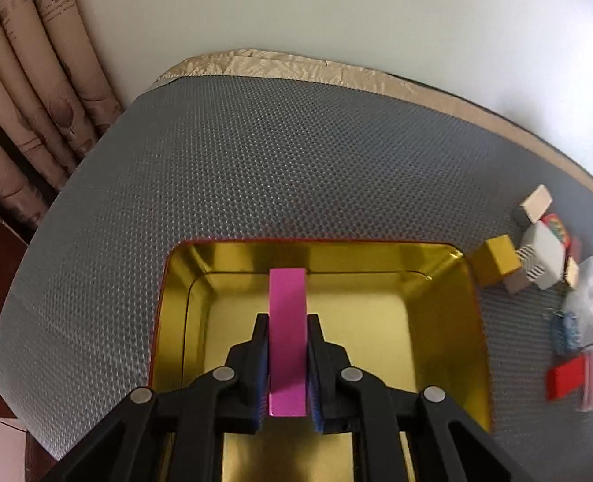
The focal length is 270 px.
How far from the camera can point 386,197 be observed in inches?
8.57

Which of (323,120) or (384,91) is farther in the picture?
(384,91)

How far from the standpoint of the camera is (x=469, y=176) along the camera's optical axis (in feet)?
0.775

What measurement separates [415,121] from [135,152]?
316 millimetres

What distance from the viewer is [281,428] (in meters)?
0.134

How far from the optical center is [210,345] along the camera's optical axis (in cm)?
15.3

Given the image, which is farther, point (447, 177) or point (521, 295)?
point (447, 177)

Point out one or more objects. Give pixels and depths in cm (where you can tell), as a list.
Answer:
- grey mat [269,157]: 23.8 cm
- white charger [546,259]
- pink block [287,338]: 10.2 cm
- open gold tin [474,320]: 12.8 cm
- red card [565,379]
- yellow block [496,266]: 16.4 cm

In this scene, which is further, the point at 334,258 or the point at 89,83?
the point at 89,83

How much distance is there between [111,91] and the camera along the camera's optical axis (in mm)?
453

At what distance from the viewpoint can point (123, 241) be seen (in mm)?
193

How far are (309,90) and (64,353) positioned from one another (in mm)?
372

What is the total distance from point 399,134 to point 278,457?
0.990 feet

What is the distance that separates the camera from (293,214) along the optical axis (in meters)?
0.207

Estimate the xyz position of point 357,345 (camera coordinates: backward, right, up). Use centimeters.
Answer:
(-15.9, 3.9, -6.5)

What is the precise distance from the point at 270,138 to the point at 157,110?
0.547 ft

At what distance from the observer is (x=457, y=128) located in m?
0.277

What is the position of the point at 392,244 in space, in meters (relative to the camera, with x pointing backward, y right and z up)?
(-0.142, 0.052, -0.002)
